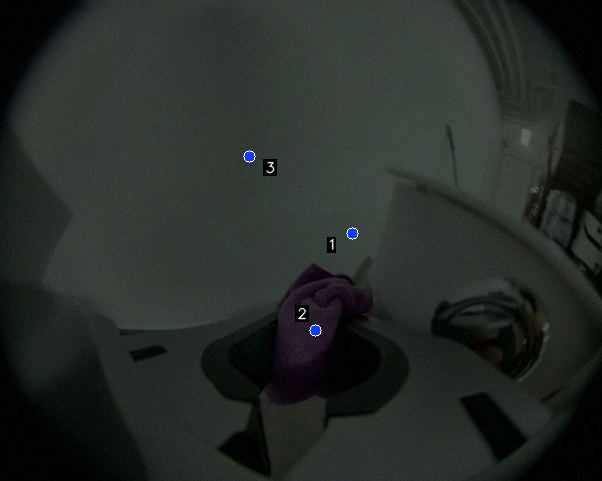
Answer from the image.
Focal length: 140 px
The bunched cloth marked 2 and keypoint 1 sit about thirty-six centimetres from each other.
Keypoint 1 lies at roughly forty centimetres from the camera.
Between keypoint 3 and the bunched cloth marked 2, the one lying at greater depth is keypoint 3.
